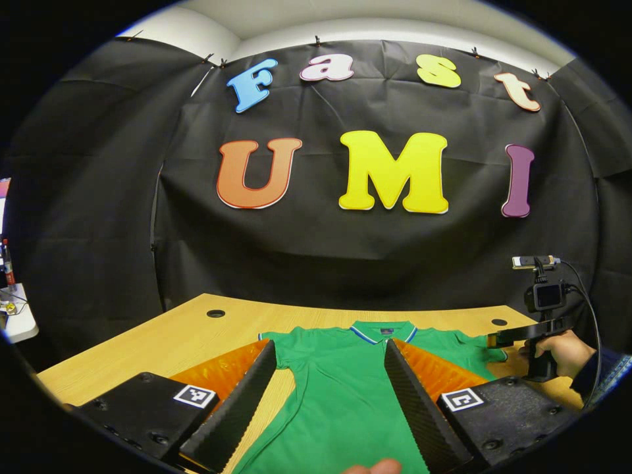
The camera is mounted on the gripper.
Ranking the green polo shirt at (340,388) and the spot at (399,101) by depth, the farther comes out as the spot at (399,101).
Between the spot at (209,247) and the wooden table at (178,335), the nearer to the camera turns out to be the wooden table at (178,335).
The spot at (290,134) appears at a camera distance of sixty-eight centimetres.
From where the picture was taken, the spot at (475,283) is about fifty-five centimetres away.
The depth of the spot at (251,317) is fifty-four centimetres.
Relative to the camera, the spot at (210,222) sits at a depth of seventy-two centimetres.
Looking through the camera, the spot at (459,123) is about forty-nine centimetres away.
